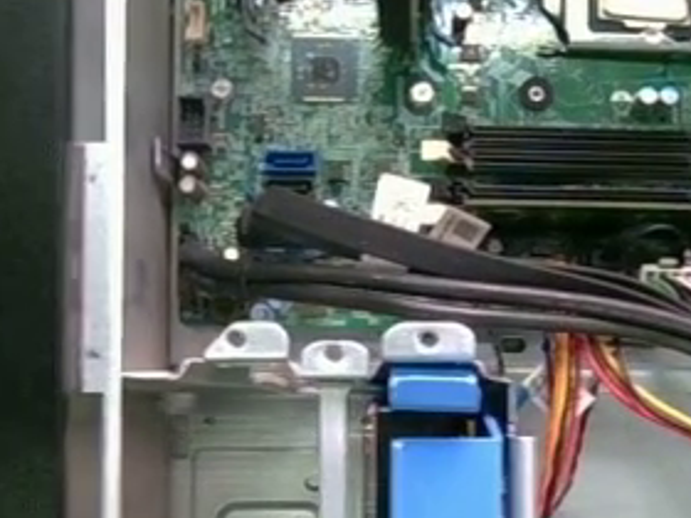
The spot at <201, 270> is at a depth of 30.5 cm.
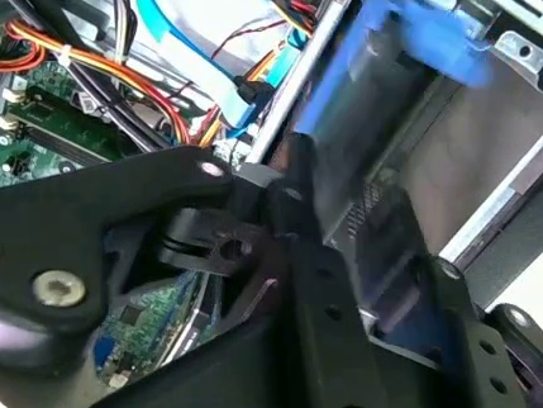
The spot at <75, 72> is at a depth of 24.8 cm.
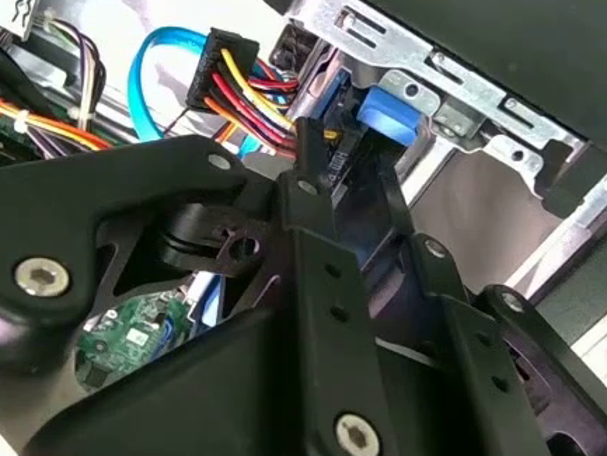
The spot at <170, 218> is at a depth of 10.4 cm.
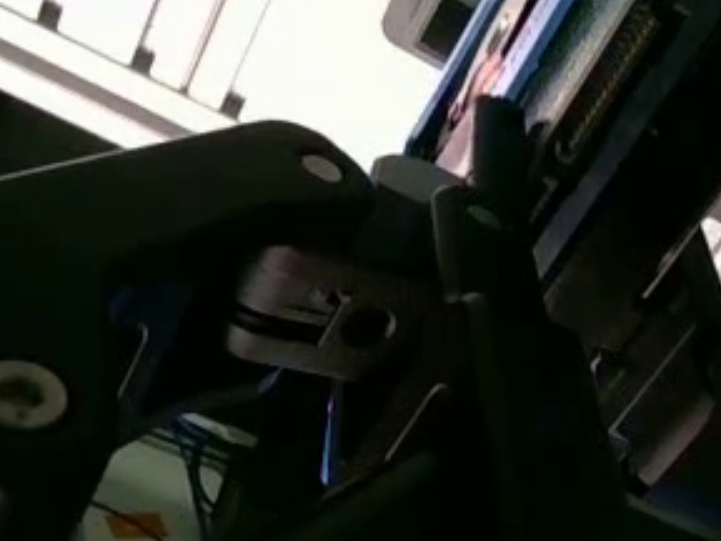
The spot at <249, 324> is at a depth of 11.1 cm.
